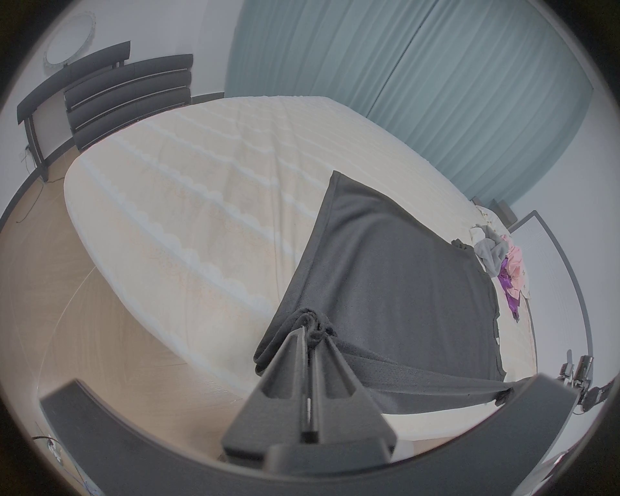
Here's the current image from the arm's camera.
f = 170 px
Q: The spot at pixel column 337, row 168 — depth (cm)? Return JSON.
A: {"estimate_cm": 34.5}
Q: Let me know the depth of the spot at pixel column 267, row 298. Report lengths in cm. Return JSON.
A: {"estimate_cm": 15.4}
Q: the depth at the spot at pixel column 402, row 215 (cm)? Return JSON.
A: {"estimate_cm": 31.9}
Q: Is the spot at pixel column 179, row 122 in front of the spot at pixel column 170, row 167, as seen from the camera? Return JSON.
A: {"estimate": false}
Q: Estimate, in the real 3D scene, the distance from the spot at pixel column 337, row 168 to the spot at pixel column 402, row 215. Report lengths in cm. Return JSON.
A: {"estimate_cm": 17.3}
